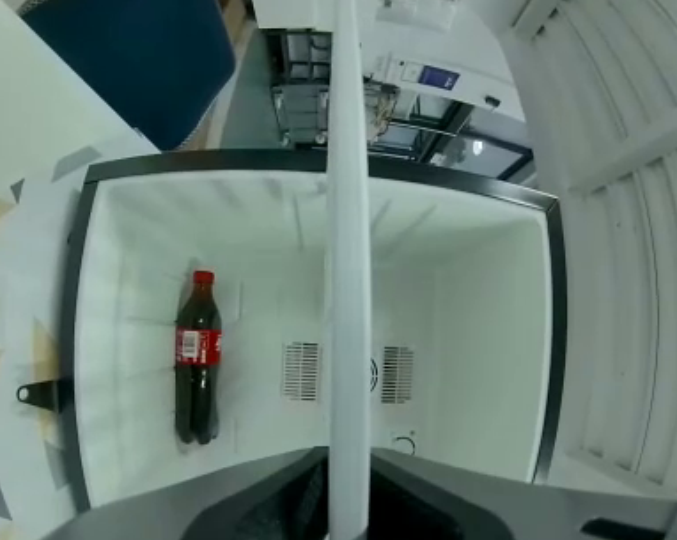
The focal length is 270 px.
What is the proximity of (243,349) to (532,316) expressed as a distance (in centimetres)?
35.7

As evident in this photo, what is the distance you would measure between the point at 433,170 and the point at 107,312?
31.1 cm

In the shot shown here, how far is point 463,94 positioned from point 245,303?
4.092 m

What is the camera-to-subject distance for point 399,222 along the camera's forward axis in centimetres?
26.1

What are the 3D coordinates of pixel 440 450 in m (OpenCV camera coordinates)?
(0.150, 0.254, 0.313)

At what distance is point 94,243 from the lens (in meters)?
0.189

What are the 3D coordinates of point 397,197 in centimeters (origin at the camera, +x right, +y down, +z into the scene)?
(4.8, -6.0, 21.8)

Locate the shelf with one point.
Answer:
(342, 227)

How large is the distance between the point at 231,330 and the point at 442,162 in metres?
5.517

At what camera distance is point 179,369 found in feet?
0.981

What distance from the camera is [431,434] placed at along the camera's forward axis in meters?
0.342

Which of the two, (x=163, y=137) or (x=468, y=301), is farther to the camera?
(x=163, y=137)

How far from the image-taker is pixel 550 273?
205mm

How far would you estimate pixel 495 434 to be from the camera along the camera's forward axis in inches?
8.52

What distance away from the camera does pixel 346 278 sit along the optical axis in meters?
0.085

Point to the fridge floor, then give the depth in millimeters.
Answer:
(199, 356), 301 millimeters

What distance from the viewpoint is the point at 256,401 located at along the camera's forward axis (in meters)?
0.346

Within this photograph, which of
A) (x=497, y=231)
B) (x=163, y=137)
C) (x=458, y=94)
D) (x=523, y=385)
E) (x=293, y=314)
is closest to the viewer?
(x=523, y=385)

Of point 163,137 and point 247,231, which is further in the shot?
point 163,137
